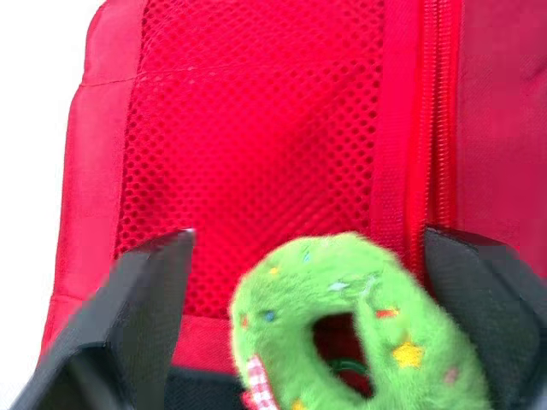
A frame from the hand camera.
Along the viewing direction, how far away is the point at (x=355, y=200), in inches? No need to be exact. 4 in
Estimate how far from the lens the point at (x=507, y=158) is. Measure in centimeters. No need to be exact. 10 cm
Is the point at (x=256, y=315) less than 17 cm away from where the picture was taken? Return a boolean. True
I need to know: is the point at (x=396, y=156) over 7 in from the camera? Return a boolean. False
